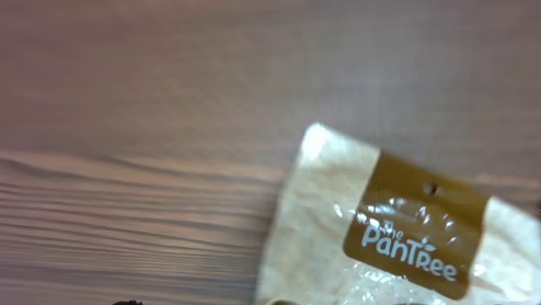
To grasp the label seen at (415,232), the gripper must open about 68 millimeters.
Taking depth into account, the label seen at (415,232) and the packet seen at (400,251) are 15 millimeters apart.
